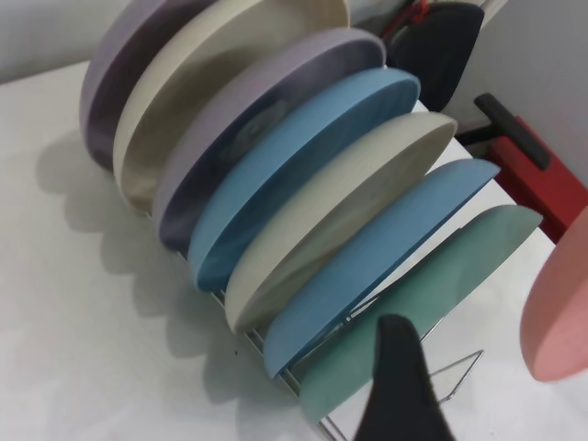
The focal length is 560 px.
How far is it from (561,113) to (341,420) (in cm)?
134.8

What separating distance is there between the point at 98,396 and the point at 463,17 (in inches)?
45.70

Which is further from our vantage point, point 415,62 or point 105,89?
point 415,62

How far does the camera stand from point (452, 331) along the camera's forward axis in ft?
1.895

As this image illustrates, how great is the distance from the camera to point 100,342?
1.301 ft

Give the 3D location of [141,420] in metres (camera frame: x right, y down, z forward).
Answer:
(-0.108, 0.132, 0.384)

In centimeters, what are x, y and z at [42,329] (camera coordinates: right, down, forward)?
(-17.3, 7.0, 38.2)

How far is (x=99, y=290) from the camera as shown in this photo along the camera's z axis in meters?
0.415

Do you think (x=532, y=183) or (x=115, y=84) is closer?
(x=115, y=84)

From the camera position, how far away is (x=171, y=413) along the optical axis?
0.396 m

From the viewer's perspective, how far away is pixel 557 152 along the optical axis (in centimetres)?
158.0

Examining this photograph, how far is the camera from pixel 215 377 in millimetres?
425

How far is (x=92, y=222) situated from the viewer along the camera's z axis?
43.8cm

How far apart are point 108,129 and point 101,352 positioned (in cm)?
15.6

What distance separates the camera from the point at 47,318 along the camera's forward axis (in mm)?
387

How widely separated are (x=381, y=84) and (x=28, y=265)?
27.1 cm

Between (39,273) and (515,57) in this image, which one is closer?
(39,273)

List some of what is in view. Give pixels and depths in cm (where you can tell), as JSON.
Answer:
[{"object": "cream plate", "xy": [331, 215]}, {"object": "lavender plate", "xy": [249, 119]}, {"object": "blue plate", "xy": [367, 265]}, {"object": "dull purple plate", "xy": [116, 65], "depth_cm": 35.0}]
